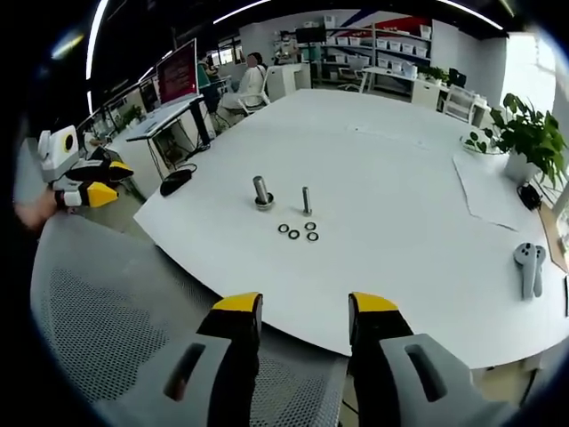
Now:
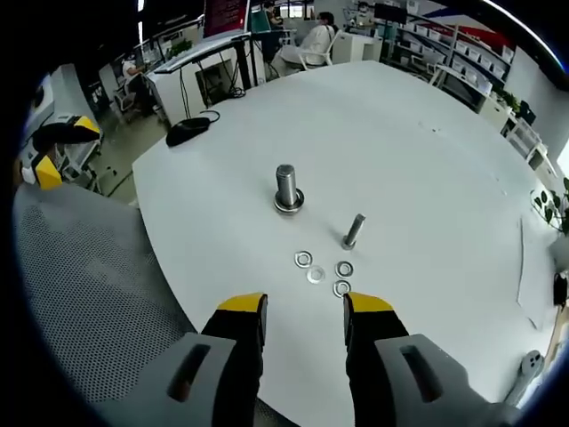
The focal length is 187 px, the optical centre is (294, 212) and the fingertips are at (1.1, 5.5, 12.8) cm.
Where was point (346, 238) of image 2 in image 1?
[305, 209]
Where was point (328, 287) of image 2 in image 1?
[303, 239]
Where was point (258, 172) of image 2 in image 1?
[237, 190]
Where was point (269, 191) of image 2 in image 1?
[249, 200]
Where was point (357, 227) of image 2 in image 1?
[306, 195]
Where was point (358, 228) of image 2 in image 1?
[306, 195]
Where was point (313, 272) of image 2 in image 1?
[290, 234]
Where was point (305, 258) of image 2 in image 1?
[283, 227]
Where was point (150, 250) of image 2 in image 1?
[174, 267]
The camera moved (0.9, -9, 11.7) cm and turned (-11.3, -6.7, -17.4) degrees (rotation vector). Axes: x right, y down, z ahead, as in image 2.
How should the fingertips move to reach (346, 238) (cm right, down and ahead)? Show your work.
Same point in image 1: (305, 209)
Lens distortion: small
Corrected for the turn = (305, 209) rotated by (11.3, 6.7, 17.4) degrees = (334, 179)
Disparity in y = 179 - 238 = -59 px
Pixels from centre = 179 - 212 = -33 px
Depth = (focal length * move down - pixels from centre * move ahead) / disparity = (187 * (-9) - (-33) * 11.7) / (-59) = (-1683 - (-386.1)) / (-59) = -1296.9 / (-59) = 22.0 cm
Right of the camera ~ 6.3 cm
Down from the camera ~ 3.2 cm
Offset = (right, down, depth) - fingertips = (6.3, 3.2, 22.0) - (1.1, 5.5, 12.8) = (5.2, -2.3, 9.2) cm
Would closing now pinch that exact spot? no
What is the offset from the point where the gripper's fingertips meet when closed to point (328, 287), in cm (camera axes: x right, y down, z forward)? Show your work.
Same point in image 1: (303, 239)
Lens distortion: small
Corrected for the turn = (303, 239) rotated by (11.3, 6.7, 17.4) degrees = (322, 207)
Disparity in y = 207 - 287 = -80 px
Pixels from centre = 207 - 212 = -5 px
Depth = (focal length * move down - pixels from centre * move ahead) / disparity = (187 * (-9) - (-5) * 11.7) / (-80) = (-1683 - (-58.5)) / (-80) = -1624.5 / (-80) = 20.3 cm
Right of the camera ~ 4.0 cm
Down from the camera ~ 8.7 cm
Offset = (right, down, depth) - fingertips = (4.0, 8.7, 20.3) - (1.1, 5.5, 12.8) = (2.9, 3.2, 7.5) cm
Would closing now pinch that exact spot? no
